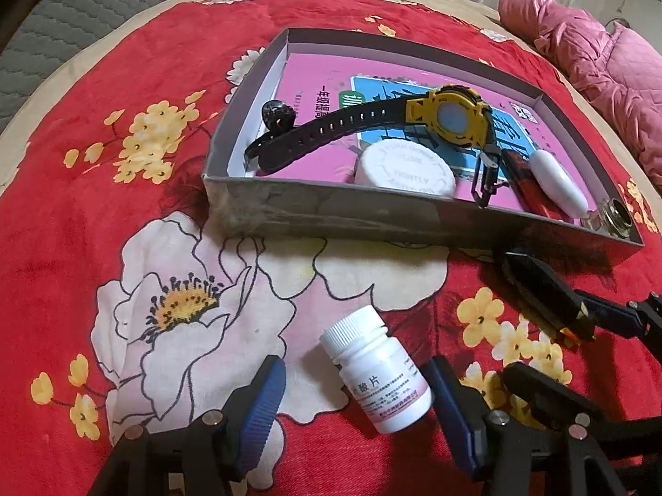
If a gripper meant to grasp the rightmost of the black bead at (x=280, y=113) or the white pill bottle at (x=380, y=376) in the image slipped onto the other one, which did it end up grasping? the black bead
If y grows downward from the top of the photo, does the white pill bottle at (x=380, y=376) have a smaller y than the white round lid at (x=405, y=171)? no
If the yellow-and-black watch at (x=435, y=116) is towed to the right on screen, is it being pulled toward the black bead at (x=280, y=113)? no
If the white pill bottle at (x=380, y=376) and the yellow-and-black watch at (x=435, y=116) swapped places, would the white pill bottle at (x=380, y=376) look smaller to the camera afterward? yes
